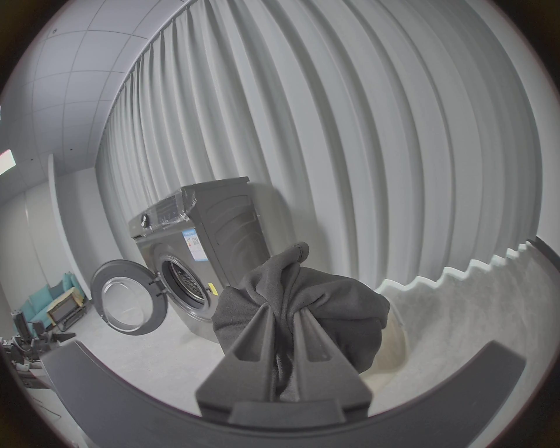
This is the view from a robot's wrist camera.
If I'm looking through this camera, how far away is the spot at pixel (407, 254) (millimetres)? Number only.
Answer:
671
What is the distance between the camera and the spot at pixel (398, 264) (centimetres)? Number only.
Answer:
72.3
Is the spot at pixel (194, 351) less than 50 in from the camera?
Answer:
yes
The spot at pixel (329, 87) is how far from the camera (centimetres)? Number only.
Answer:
53.9
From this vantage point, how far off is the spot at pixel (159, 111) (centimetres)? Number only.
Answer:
90.0
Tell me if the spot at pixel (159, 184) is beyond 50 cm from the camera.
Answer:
yes
